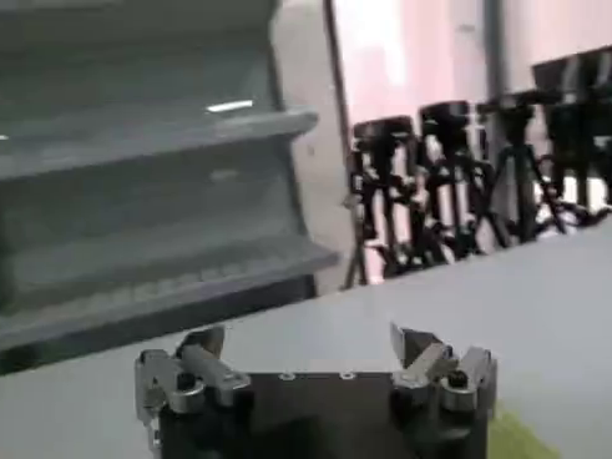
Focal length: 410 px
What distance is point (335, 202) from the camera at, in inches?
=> 58.0 in
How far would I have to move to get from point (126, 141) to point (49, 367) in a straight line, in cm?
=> 54.9 cm
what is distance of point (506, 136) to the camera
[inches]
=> 57.1 in
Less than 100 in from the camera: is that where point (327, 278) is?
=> Yes
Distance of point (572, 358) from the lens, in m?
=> 0.376 m
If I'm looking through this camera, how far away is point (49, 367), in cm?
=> 51.5 cm
